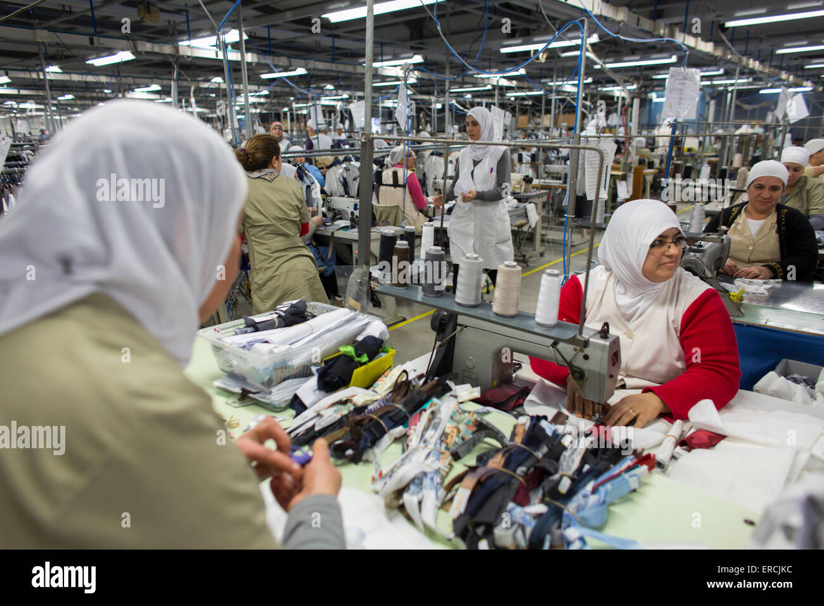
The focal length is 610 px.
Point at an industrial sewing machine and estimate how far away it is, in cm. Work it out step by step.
Position in the image: (506, 337)
Edge pixels: (376, 291), (618, 369)
Span in pixels = √((618 - 376)² + (369 - 291)²) = 254 px
Actual span ≈ 62.2 cm
Depth = focal length × actual span / span in pixels = 610 × 62.2 / 254 = 149.4 cm
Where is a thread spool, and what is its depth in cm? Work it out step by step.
Position in the image: (507, 290)
Edge pixels: (505, 317), (509, 260)
Span in pixels = √((509 - 505)² + (317 - 260)²) = 57 px
Actual span ≈ 12.9 cm
Depth = focal length × actual span / span in pixels = 610 × 12.9 / 57 = 138.1 cm
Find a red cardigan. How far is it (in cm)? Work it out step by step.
Position in the image: (692, 336)
Edge pixels: (530, 358), (738, 364)
Span in pixels = √((738 - 530)² + (364 - 358)²) = 208 px
Actual span ≈ 54.4 cm
Depth = focal length × actual span / span in pixels = 610 × 54.4 / 208 = 159.5 cm
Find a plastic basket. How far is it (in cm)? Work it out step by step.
Position in the image: (274, 361)
Edge pixels: (215, 361), (362, 331)
Span in pixels = √((362 - 215)² + (361 - 331)²) = 150 px
Actual span ≈ 38.2 cm
Depth = focal length × actual span / span in pixels = 610 × 38.2 / 150 = 155.3 cm
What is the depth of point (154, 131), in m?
0.790
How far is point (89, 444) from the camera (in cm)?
72.0
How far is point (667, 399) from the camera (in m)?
1.501
